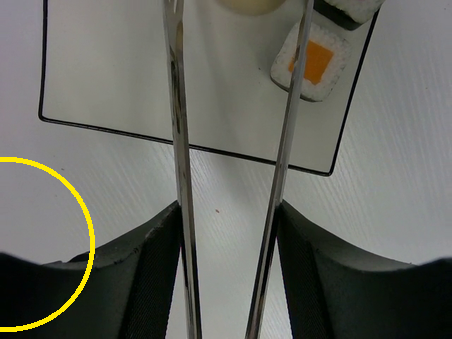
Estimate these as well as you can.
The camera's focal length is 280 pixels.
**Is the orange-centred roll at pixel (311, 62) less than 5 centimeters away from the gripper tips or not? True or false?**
False.

